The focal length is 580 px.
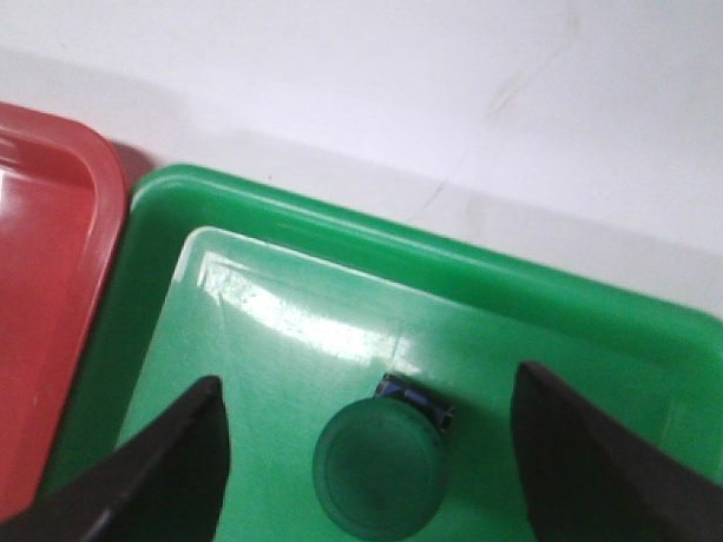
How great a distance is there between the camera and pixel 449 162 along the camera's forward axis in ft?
0.81

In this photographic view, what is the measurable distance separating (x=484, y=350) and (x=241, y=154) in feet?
0.45

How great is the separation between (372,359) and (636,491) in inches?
6.86

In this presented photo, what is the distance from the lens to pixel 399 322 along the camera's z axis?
0.24m

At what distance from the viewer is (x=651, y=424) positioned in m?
0.22

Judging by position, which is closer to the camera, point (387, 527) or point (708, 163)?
point (387, 527)

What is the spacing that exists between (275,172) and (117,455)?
0.611ft

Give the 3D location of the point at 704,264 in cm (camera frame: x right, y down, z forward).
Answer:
(13.2, -0.3, 22.5)

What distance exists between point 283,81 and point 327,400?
0.14 metres

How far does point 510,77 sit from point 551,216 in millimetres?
63

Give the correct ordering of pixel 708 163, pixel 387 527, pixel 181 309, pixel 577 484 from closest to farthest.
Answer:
pixel 577 484 < pixel 387 527 < pixel 708 163 < pixel 181 309

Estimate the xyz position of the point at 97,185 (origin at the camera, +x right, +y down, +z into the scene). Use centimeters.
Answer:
(-10.7, -3.5, 23.7)

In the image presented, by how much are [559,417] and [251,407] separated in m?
0.18

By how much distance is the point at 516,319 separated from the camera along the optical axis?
233mm

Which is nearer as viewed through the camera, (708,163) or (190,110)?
(708,163)

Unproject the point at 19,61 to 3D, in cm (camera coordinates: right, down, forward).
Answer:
(-16.7, -10.2, 28.4)

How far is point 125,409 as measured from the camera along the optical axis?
0.839ft

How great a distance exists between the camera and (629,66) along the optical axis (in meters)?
0.24

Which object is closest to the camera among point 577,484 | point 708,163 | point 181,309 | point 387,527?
point 577,484

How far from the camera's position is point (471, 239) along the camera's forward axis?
24.0 centimetres

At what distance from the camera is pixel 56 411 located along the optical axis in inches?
8.93

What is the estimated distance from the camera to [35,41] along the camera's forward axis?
11.17 inches
